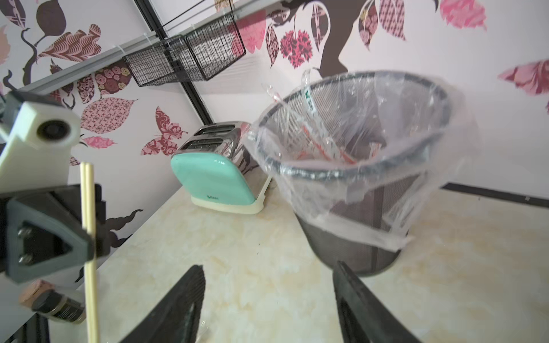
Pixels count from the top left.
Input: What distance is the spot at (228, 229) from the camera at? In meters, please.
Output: It's 0.530 m away.
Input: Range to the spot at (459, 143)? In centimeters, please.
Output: 17.2 cm or so.
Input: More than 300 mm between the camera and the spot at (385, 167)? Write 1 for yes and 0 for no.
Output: 0
